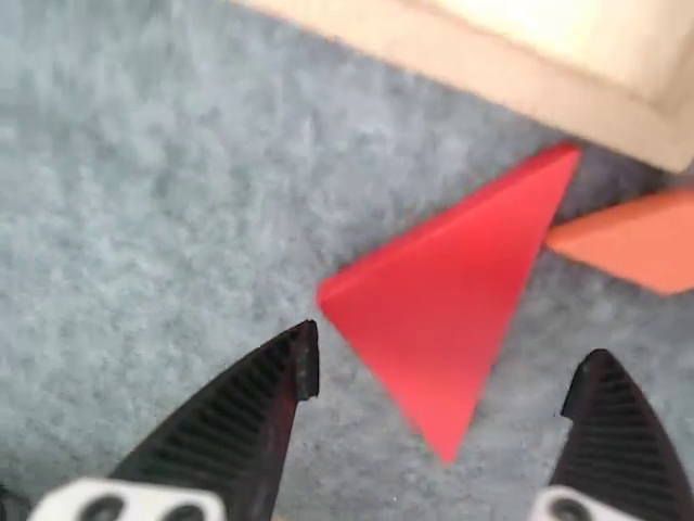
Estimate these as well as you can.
> What's the as-the-crow-flies distance from the red triangle seen at (x=454, y=282) to point (x=400, y=266)? Use a full sentence.
The estimated distance from point (x=400, y=266) to the red triangle seen at (x=454, y=282) is 0.5 inches.
> Report the point-to-point distance between point (x=209, y=326) and point (x=452, y=204). Use a full sentence.
Taking depth into account, point (x=209, y=326) and point (x=452, y=204) are 2.9 inches apart.
> What distance is there between point (x=329, y=85) and point (x=47, y=76)? Use a full sentence.
The actual distance between point (x=329, y=85) and point (x=47, y=76) is close to 2.4 inches.
> Let me know whether the red triangle seen at (x=454, y=282) is farther from the camera than 3 inches. Yes or no?
Yes
> Depth estimate for point (x=400, y=266), please. Tell me briefly.
Along the camera's viewing axis, point (x=400, y=266) is 4.6 inches out.
> Depth estimate for point (x=452, y=204), please. Tell me briefly.
The image puts point (x=452, y=204) at a depth of 4.7 inches.
